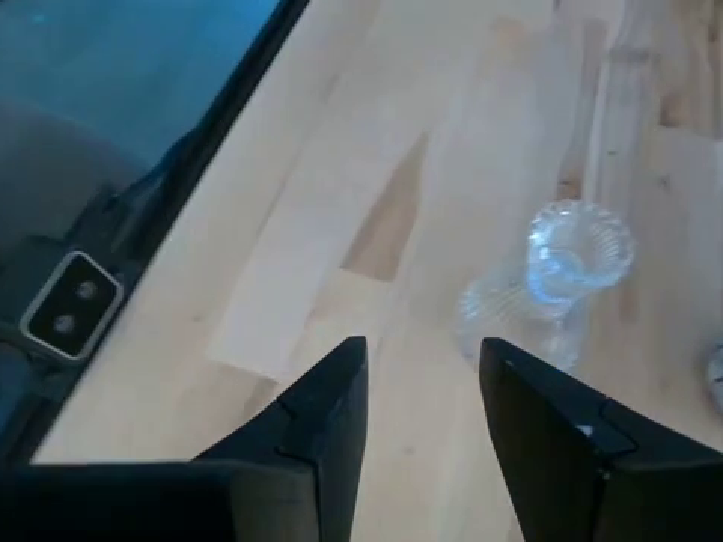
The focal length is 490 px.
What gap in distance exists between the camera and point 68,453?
9.28 inches

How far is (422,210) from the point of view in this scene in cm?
29.5

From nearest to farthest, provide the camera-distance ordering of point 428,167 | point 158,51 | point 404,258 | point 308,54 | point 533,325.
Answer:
1. point 533,325
2. point 404,258
3. point 428,167
4. point 308,54
5. point 158,51

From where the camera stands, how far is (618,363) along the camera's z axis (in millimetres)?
249

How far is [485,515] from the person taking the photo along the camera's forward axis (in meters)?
0.219

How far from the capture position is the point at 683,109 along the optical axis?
13.00 inches

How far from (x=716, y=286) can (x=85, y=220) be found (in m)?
0.342

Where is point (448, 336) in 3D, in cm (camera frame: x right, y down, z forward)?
(4.6, 3.5, 25.8)

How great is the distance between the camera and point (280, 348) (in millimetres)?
257

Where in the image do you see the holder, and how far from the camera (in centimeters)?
(550, 286), 18.6 centimeters

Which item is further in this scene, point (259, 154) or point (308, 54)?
point (308, 54)

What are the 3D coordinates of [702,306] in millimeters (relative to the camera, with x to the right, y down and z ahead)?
(191, 20, 263)

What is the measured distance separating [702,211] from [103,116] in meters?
1.551

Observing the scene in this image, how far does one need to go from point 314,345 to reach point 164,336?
79 mm

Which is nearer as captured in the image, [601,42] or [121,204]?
[121,204]

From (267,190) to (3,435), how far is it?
0.182 meters

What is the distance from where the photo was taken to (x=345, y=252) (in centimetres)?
28.3

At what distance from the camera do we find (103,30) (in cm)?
161.5
